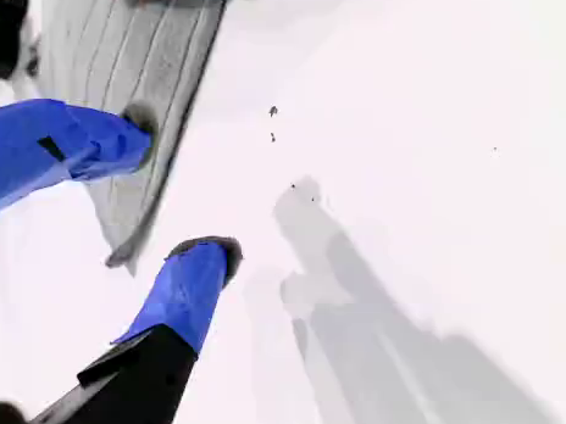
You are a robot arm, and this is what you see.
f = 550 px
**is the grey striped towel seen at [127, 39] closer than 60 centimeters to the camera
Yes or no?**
Yes

